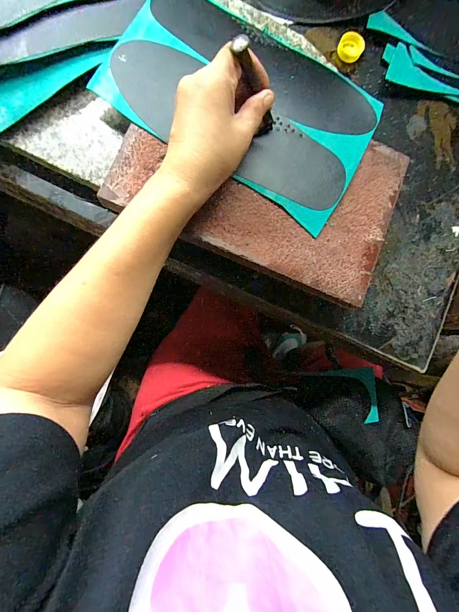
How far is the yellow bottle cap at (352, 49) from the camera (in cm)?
36.9
